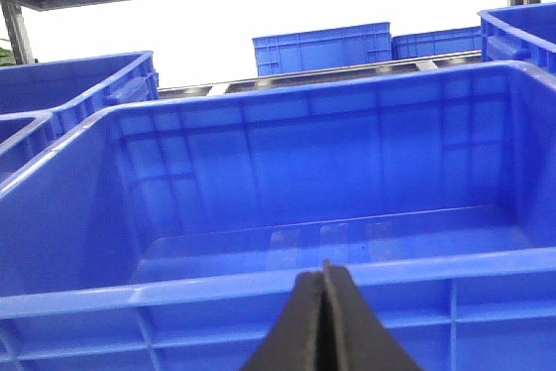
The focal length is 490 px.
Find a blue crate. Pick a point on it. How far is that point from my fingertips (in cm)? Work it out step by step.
Where the fingertips would meet: pixel (326, 306), depth ≈ 11.7 cm
Blue crate: pixel (364, 44), depth ≈ 155.3 cm
Ahead = object depth − fingertip depth = 155.3 − 11.7 = 143.6 cm
Right of the fingertips ≈ 15.6 cm
Down from the fingertips ≈ -43.8 cm
Distance = √(ahead² + right² + down²) = √(143.6² + 15.6² + (-43.8)²) = 150.9 cm
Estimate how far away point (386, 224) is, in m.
0.535
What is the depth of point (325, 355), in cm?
9.6
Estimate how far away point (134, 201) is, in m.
0.527
